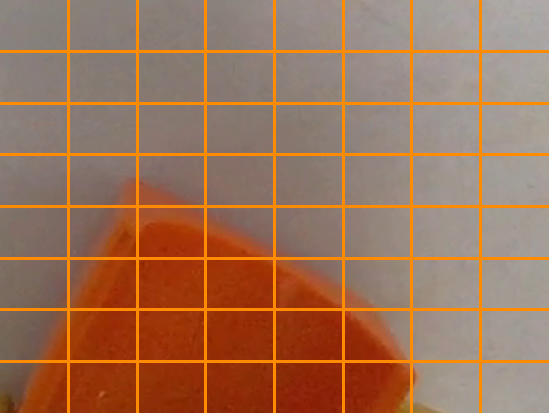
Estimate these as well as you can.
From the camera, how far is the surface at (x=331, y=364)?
79 mm
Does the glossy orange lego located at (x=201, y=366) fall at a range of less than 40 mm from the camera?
No
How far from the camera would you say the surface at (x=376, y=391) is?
81 mm
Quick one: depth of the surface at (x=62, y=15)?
88 mm
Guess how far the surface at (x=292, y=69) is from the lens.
95 mm
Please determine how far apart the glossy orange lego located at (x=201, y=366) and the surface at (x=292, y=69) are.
37 mm
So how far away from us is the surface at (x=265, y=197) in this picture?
98 mm
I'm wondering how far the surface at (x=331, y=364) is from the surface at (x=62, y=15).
47 mm
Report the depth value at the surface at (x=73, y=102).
91 mm
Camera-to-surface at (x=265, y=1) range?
93 mm
